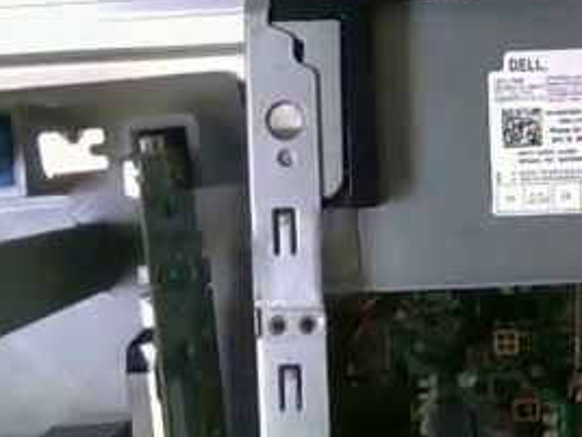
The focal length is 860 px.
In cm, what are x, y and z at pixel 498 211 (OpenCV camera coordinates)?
(5.4, -0.2, 21.8)

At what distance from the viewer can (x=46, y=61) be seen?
39.3 centimetres

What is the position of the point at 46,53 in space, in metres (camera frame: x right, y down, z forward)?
(-0.107, -0.073, 0.393)

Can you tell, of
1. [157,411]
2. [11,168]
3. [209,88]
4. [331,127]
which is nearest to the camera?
[331,127]

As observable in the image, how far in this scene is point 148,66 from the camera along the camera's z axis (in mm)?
387

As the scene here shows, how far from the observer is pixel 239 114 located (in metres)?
0.381

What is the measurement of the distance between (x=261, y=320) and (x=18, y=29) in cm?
24.0

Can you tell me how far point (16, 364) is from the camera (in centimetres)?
39.5

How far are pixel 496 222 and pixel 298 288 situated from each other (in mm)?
54

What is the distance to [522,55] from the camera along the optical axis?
215mm

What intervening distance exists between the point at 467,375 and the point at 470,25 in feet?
0.598

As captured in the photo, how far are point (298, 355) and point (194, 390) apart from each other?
138mm

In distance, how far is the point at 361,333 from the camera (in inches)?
14.41

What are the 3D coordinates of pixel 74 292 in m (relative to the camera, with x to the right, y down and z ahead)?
(-0.084, 0.029, 0.356)

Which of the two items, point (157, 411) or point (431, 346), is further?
point (431, 346)

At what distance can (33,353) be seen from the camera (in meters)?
0.394

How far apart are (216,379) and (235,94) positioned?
4.78 inches

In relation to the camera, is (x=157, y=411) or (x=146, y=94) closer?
(x=157, y=411)

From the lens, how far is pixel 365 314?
0.365 m

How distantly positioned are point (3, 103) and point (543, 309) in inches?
9.87

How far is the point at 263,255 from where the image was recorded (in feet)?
0.693

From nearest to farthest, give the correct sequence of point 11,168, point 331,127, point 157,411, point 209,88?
point 331,127, point 157,411, point 11,168, point 209,88

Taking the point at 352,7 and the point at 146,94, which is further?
the point at 146,94
